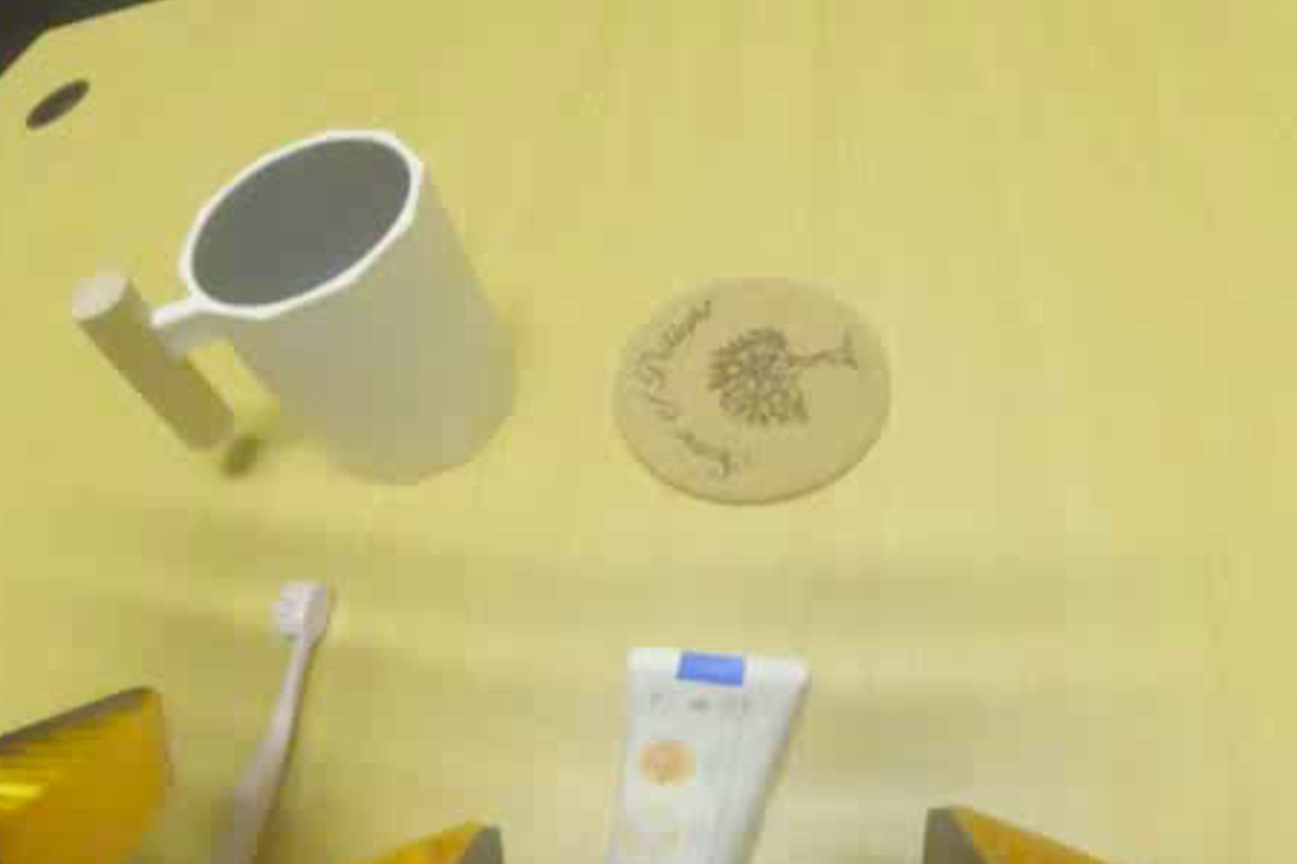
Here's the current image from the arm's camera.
Operator: A graduated filter darkens the photo progressively toward its bottom edge. Which of the white toothpaste tube or the white ceramic cup gets darkened more?
Robot: The white toothpaste tube
Operator: If you stood opposite the camera facing the lens, which side is the white ceramic cup on, left or right?
Robot: Right
Operator: If a person looks straight into the lens, is the white ceramic cup on their right side relative to the white toothpaste tube?
Robot: Yes
Operator: When handing tools across in bottom-to-top image order, which of the white ceramic cup or the white toothpaste tube passes over first?
Robot: The white toothpaste tube
